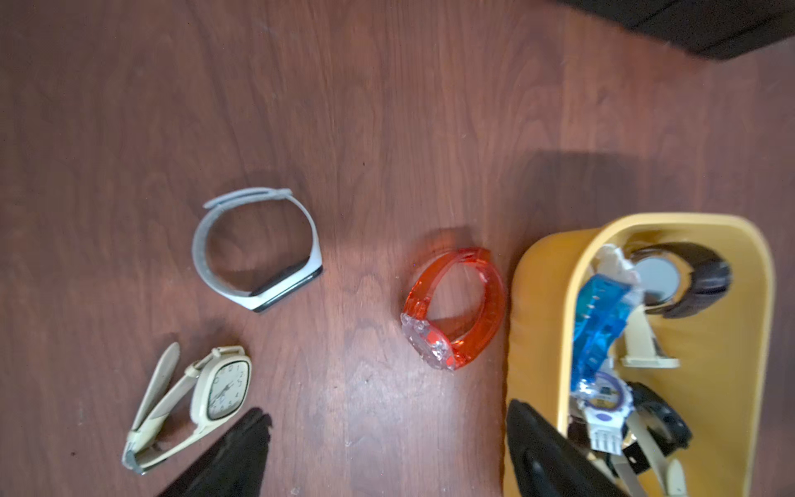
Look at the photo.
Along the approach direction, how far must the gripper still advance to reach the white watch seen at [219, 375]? Approx. 4.3 cm.
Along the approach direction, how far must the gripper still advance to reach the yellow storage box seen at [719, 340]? Approx. 8.7 cm.
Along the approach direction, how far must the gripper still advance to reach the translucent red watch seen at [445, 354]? Approx. 6.1 cm.
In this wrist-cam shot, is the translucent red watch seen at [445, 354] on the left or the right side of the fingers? I'm going with right.
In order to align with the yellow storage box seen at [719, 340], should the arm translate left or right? Right, judging by the image.
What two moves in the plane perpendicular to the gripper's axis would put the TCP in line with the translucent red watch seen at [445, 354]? Move 3.1 cm right and 3.9 cm down.
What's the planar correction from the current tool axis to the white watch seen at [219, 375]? The in-plane displacement from the gripper axis to the white watch seen at [219, 375] amounts to 9.4 cm left and 3.5 cm down.
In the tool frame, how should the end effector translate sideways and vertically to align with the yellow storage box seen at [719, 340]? The gripper should go 23.2 cm right and 5.3 cm down.
